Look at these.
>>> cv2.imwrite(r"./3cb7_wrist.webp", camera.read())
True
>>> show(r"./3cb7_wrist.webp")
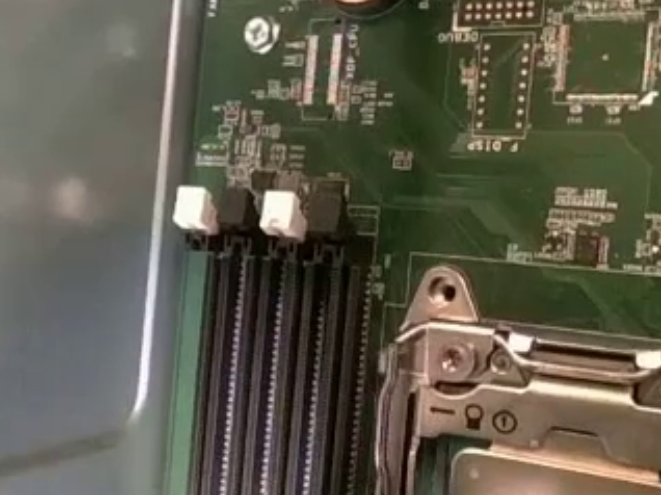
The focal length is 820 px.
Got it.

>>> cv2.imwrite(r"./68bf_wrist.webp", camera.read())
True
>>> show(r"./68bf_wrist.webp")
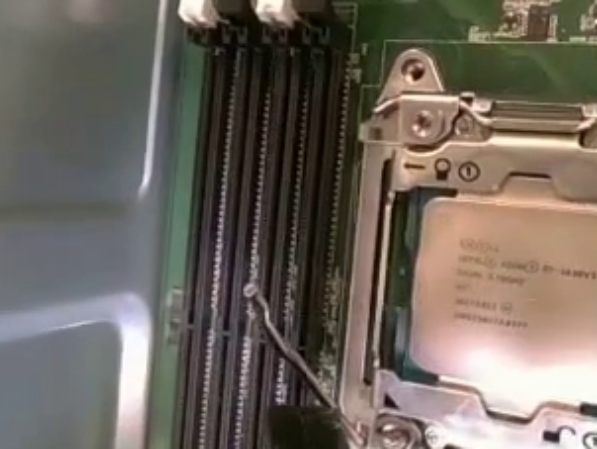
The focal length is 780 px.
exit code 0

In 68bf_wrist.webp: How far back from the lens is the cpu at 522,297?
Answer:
6.4 in
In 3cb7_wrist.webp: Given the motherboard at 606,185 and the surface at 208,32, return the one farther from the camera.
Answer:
the surface at 208,32
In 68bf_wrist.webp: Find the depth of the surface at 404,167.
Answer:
6.8 in
